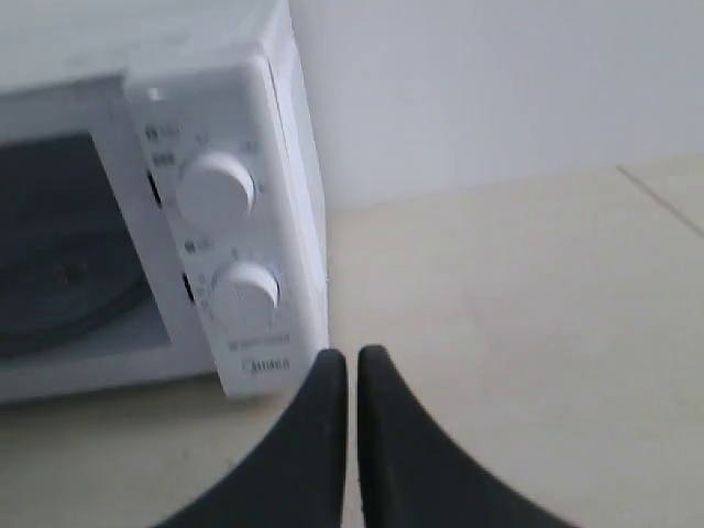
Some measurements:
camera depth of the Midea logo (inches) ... 16.1
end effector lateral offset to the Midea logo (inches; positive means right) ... -2.8
